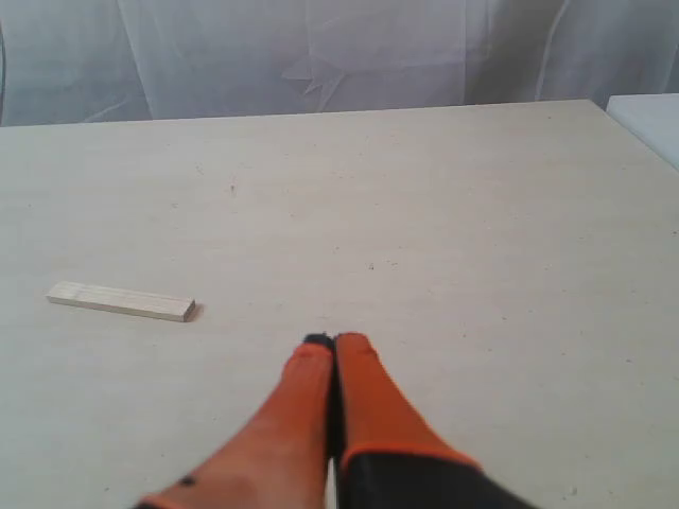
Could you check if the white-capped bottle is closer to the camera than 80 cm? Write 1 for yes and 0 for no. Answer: not in this picture
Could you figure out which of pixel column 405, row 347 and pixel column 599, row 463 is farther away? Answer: pixel column 405, row 347
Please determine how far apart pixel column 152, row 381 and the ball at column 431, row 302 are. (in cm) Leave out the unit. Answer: ball not visible
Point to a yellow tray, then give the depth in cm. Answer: no yellow tray visible
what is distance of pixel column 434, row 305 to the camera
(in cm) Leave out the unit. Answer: 36.0
